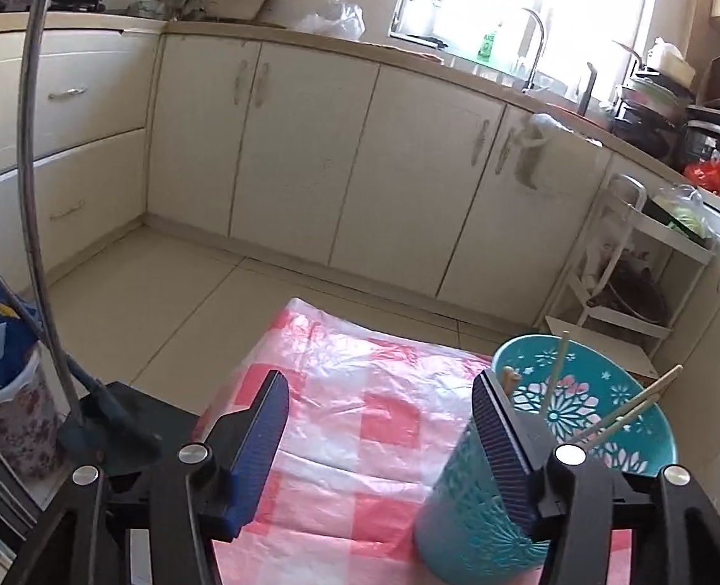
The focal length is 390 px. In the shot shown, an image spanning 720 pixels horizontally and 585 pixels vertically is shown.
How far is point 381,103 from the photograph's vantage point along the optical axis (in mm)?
1013

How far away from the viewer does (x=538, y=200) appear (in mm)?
1062

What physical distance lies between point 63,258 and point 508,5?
1917 mm

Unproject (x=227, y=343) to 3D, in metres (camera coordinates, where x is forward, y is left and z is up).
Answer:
(0.996, 0.355, -0.137)

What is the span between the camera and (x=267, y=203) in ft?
4.026

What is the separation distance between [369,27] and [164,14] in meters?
0.844

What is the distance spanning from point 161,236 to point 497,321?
127.7 centimetres

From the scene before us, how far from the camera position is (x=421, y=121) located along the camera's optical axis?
1.020 meters

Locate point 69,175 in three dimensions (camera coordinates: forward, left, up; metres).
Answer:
(0.841, 0.836, 0.321)

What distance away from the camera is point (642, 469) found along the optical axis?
0.174 meters

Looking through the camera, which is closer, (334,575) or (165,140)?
(334,575)

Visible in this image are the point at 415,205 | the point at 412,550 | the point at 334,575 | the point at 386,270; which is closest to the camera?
the point at 334,575

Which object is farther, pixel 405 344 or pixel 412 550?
pixel 405 344

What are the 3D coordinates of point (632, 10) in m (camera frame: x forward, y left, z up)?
(1.085, -1.237, 1.292)

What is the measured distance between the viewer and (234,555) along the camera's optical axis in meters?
0.202

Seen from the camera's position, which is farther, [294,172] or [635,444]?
[294,172]

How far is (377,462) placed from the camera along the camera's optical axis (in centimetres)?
30.2

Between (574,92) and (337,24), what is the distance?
1.055 metres

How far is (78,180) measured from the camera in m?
0.892

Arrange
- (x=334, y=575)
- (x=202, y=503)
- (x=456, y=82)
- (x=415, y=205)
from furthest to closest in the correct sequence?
(x=415, y=205) > (x=456, y=82) > (x=334, y=575) > (x=202, y=503)

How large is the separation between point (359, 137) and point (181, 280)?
0.713 metres

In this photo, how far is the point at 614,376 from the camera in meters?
0.222

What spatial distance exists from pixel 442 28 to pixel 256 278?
1269mm
